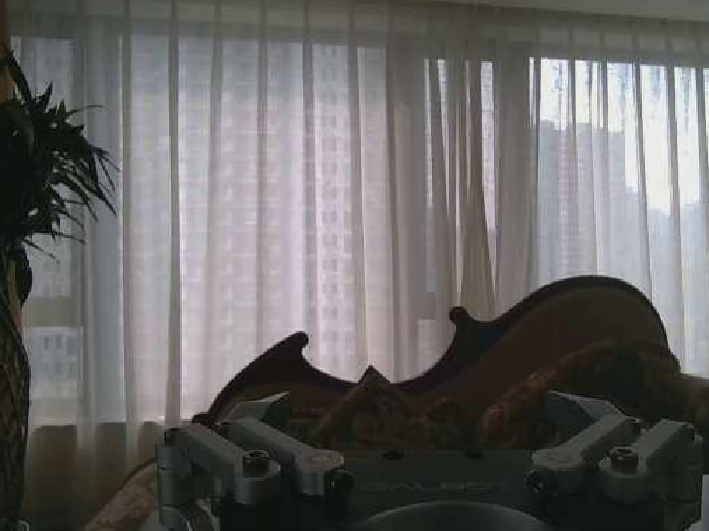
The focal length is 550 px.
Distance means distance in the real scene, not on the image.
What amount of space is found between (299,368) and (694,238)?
6.873 feet

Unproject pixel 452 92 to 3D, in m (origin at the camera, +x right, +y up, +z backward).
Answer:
(0.459, 0.809, -2.556)

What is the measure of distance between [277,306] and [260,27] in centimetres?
124.1

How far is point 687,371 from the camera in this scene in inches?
100.40

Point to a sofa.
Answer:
(558,355)

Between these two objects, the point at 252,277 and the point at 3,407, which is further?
the point at 252,277

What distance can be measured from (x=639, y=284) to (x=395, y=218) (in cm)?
125.5

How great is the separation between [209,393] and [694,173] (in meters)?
2.556

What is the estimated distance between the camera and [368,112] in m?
2.512

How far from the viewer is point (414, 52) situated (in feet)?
8.355

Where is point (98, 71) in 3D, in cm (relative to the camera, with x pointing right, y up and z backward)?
(-108.8, 82.6, -242.4)

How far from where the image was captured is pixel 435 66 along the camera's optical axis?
255.4 centimetres

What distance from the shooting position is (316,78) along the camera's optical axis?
98.19 inches

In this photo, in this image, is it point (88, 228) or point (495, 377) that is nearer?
point (495, 377)

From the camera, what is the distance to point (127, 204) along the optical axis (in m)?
2.403

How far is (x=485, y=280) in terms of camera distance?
2.514 meters

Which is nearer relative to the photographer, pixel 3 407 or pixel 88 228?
pixel 3 407

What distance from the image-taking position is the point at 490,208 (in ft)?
8.410
